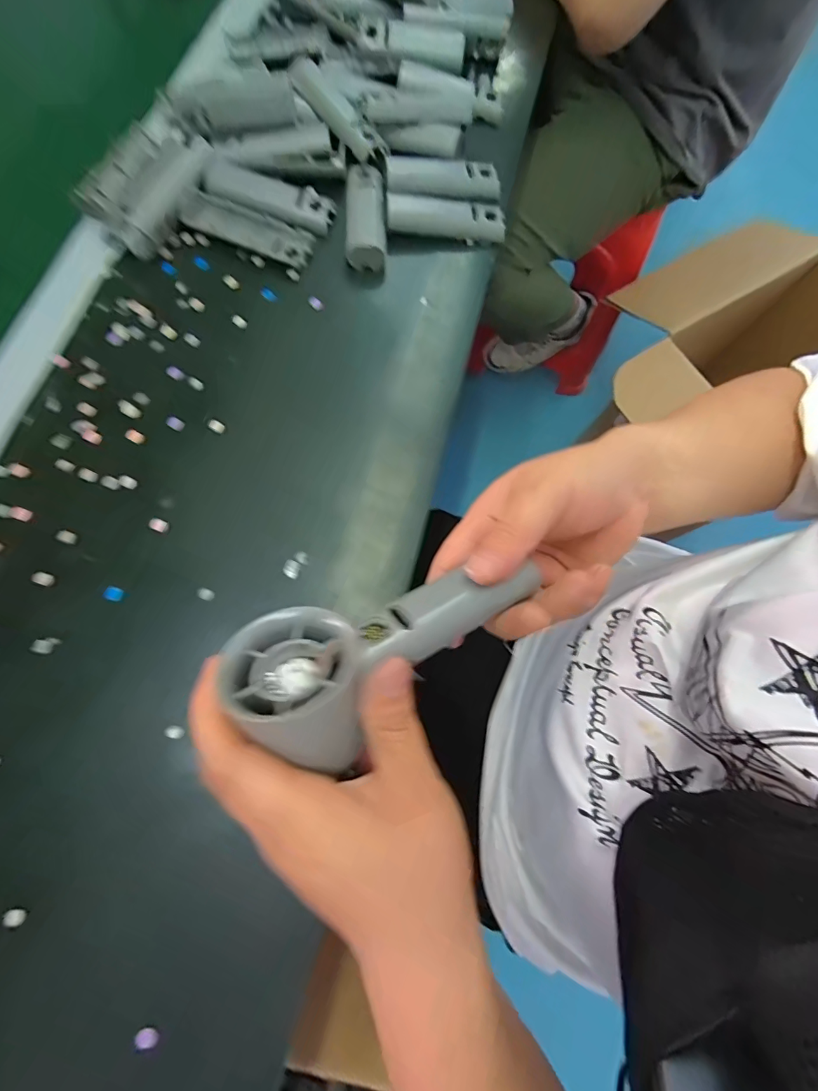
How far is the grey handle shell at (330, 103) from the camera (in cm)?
39.2
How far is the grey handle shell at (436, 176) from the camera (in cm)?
39.2
